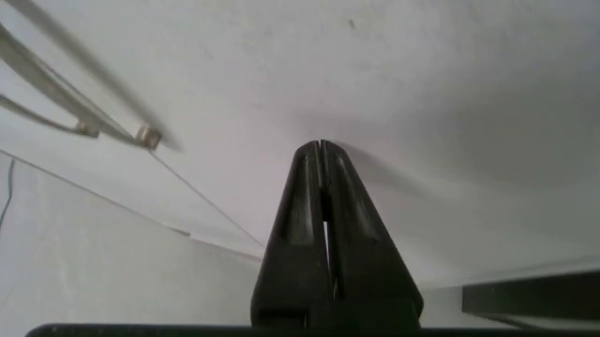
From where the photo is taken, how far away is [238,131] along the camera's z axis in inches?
8.59

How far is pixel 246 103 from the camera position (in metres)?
0.19

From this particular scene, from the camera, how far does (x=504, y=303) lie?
1.882 feet

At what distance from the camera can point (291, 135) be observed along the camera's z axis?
0.20 meters

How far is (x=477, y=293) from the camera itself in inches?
27.12

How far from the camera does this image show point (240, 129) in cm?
21.6

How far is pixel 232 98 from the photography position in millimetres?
187

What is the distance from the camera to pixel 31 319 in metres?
0.85
